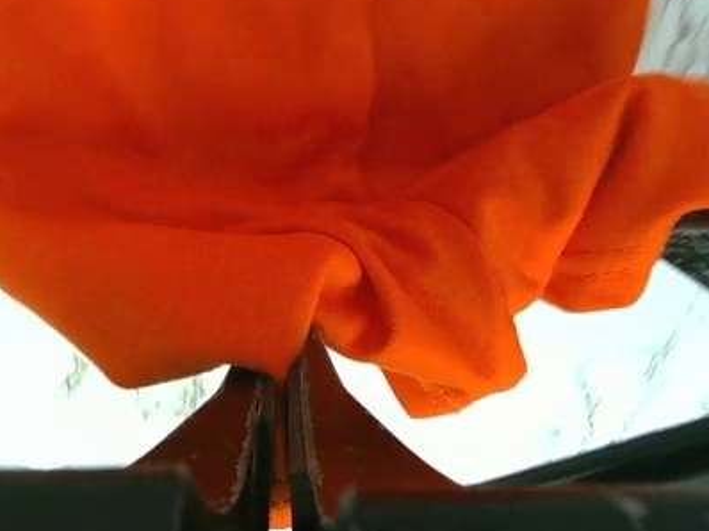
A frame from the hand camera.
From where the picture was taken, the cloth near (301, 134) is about 18.8cm away.
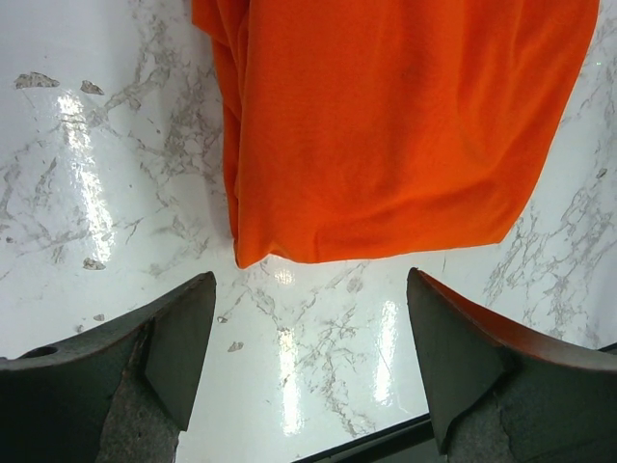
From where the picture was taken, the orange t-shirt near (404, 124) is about 19.7cm away.
